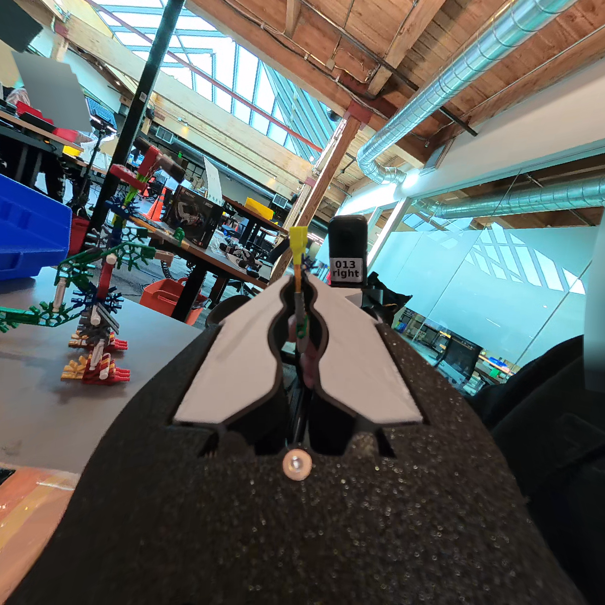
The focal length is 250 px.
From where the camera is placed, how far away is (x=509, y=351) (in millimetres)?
1634

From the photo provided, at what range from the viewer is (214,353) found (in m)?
0.083

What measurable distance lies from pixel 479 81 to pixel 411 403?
13.430 feet

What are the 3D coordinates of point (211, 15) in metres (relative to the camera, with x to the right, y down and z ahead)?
(-1.121, -3.521, 3.119)

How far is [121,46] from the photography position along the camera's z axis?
15.584 ft

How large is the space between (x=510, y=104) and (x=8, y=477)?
3.922 m

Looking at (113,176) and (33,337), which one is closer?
(33,337)

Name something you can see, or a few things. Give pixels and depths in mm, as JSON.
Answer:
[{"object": "legged toy model", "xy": [95, 314], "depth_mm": 213}]

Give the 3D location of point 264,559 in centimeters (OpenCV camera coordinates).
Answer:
(-0.6, 4.0, 4.0)

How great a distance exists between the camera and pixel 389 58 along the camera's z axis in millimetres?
2766

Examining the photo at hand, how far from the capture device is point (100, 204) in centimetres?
111.6

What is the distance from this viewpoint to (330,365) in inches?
3.08

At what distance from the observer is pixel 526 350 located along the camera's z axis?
5.062 ft

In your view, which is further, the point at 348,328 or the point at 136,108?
the point at 136,108

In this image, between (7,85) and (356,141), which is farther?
(356,141)

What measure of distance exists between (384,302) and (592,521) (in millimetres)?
1523

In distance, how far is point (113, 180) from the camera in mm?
1106

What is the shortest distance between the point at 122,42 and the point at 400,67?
5359 mm
